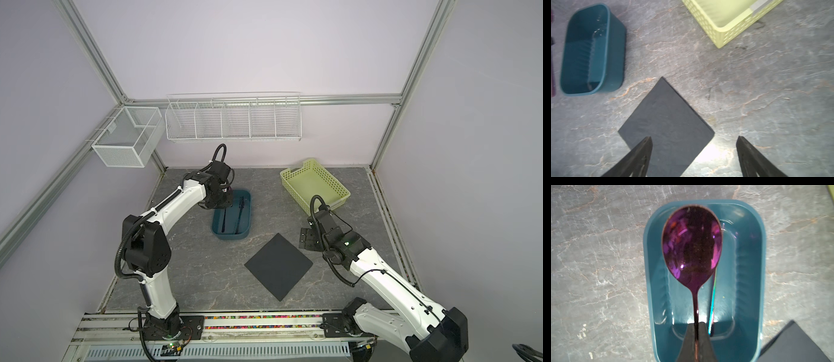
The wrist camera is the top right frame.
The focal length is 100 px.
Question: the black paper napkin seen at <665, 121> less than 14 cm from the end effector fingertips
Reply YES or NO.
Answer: NO

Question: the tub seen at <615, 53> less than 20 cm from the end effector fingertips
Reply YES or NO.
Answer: NO

